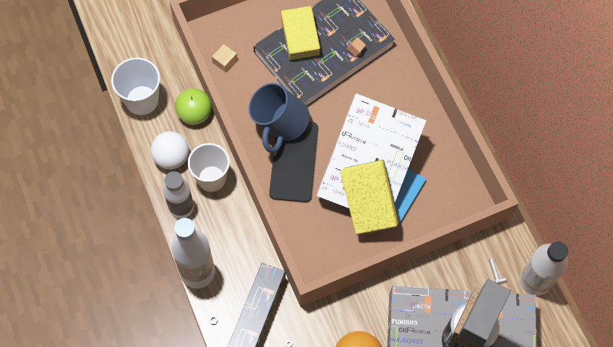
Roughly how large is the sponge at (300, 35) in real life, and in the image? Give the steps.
Physical size ≈ 9.3 cm
Edge pixels: (295, 8), (305, 59)
Apparent size = √((305 − 295)² + (59 − 8)²) = 52 px
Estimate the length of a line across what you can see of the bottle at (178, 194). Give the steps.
Physical size ≈ 4.2 cm
Edge pixels: (165, 198), (190, 191)
Apparent size = √((190 − 165)² + (198 − 191)²) = 26 px
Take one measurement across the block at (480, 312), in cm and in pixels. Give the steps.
Physical size ≈ 3.7 cm
Edge pixels: (472, 308), (496, 320)
Apparent size = √((496 − 472)² + (320 − 308)²) = 27 px
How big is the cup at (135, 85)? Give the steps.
Physical size ≈ 9.9 cm
Edge pixels: (135, 58), (135, 113)
Apparent size = 113 − 58 = 55 px
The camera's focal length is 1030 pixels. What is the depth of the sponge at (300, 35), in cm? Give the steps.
Distance from the camera = focal length × physical size / apparent size = 1030 × 9.3 / 52 = 184.2 cm
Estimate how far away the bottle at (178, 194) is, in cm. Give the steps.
Distance from the camera = focal length × physical size / apparent size = 1030 × 4.2 / 26 = 166.4 cm
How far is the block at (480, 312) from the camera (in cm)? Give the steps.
Distance from the camera = focal length × physical size / apparent size = 1030 × 3.7 / 27 = 141.1 cm
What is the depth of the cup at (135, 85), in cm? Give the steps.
Distance from the camera = focal length × physical size / apparent size = 1030 × 9.9 / 55 = 185.4 cm
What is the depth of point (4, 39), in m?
2.766
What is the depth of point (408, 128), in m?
1.751
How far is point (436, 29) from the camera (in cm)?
275.9
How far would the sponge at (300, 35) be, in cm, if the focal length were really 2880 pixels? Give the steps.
Distance from the camera = focal length × physical size / apparent size = 2880 × 9.3 / 52 = 515.1 cm
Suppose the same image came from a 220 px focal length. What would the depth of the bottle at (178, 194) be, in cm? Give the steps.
Distance from the camera = focal length × physical size / apparent size = 220 × 4.2 / 26 = 35.5 cm
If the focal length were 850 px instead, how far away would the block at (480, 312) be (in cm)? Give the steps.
Distance from the camera = focal length × physical size / apparent size = 850 × 3.7 / 27 = 116.5 cm
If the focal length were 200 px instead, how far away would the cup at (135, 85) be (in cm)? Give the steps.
Distance from the camera = focal length × physical size / apparent size = 200 × 9.9 / 55 = 36.0 cm
